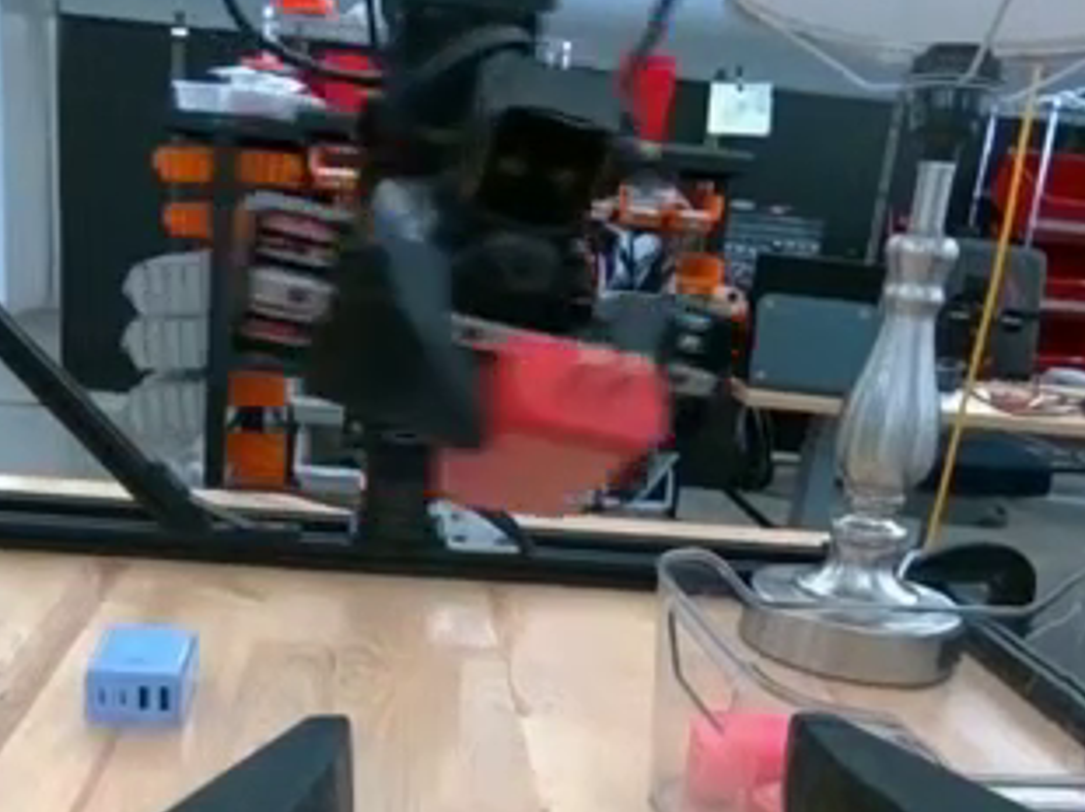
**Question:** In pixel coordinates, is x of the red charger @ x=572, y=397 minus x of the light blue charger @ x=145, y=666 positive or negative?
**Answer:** Positive.

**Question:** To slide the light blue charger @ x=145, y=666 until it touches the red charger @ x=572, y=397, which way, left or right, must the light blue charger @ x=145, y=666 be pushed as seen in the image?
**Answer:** Right.

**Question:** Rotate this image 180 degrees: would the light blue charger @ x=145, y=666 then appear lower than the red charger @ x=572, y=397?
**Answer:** No.

